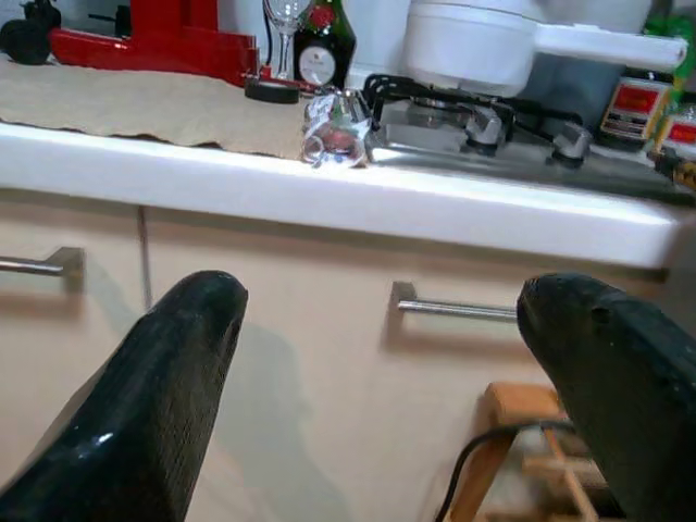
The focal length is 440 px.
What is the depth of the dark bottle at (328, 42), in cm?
65.3
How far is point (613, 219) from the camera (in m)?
0.302
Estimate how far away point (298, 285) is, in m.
0.325
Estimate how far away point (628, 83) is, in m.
0.582
